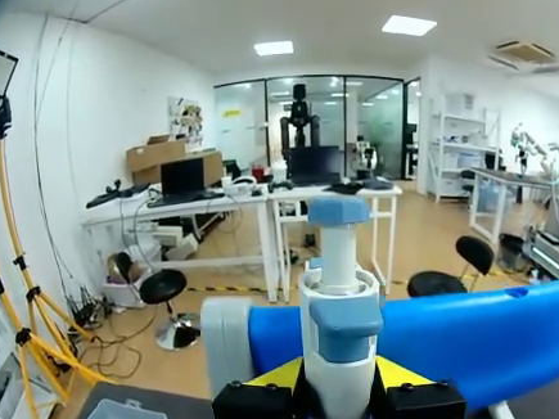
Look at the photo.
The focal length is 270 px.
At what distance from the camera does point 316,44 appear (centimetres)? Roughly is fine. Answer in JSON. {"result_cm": 392}
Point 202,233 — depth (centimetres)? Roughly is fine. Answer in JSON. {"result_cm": 323}
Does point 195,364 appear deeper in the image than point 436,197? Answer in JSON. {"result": false}
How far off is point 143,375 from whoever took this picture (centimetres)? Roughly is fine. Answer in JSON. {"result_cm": 124}
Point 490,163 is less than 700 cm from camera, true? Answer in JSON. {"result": true}
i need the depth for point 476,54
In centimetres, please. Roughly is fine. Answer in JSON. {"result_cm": 302}
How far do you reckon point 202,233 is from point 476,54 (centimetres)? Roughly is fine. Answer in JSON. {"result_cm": 482}
